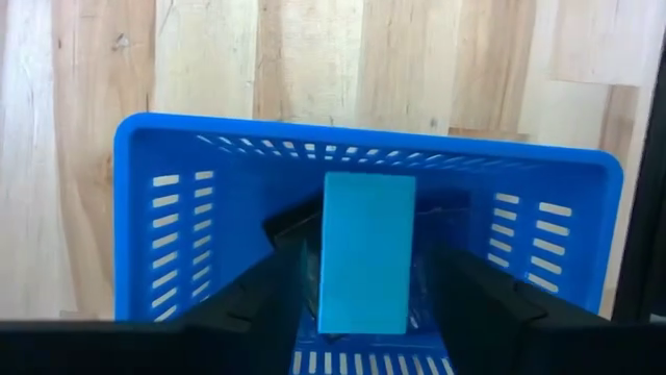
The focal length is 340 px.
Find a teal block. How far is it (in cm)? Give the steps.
Position in the image: (368, 199)
Endpoints: (362, 332), (370, 174)
Apparent size = sqrt((370 - 362)**2 + (332 - 174)**2) = 158 px
Physical size ~ 5.9 cm
Distance from the camera = focal length * physical size / apparent size = 340 * 5.9 / 158 = 12.7 cm
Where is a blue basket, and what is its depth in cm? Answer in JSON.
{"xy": [516, 199], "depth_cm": 14.2}
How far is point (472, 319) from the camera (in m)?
0.076
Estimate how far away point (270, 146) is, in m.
0.126
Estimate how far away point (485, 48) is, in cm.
15.6
